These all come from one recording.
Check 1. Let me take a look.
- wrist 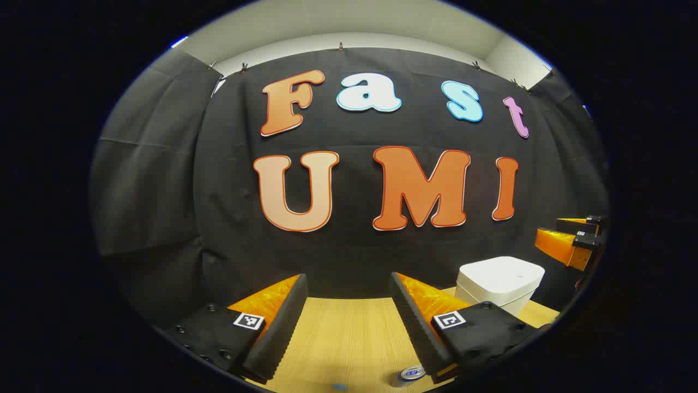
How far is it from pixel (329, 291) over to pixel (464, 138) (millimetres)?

814

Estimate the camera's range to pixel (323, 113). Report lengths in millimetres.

538

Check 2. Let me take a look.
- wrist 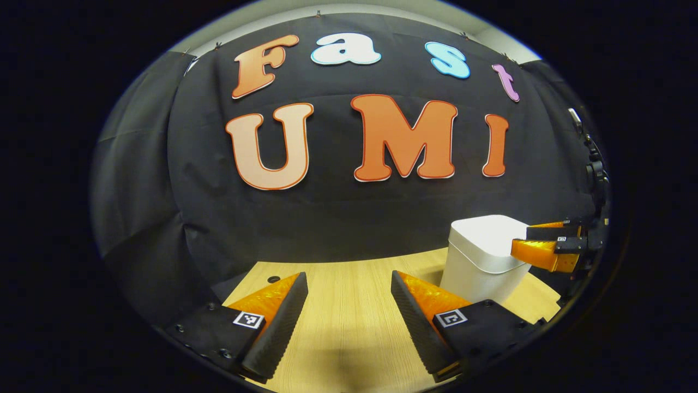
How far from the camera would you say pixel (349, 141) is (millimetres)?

413

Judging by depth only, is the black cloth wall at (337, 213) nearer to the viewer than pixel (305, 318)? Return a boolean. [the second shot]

False

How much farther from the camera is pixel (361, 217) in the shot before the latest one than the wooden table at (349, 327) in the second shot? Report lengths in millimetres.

280

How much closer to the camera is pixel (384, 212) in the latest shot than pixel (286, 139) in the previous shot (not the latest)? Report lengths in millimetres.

87

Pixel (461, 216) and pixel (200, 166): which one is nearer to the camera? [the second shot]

pixel (200, 166)

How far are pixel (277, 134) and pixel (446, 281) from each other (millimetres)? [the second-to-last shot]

912

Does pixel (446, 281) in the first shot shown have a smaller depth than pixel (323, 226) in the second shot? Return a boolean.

False

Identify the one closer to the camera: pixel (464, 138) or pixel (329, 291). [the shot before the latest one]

pixel (464, 138)

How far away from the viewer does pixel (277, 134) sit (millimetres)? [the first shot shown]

556

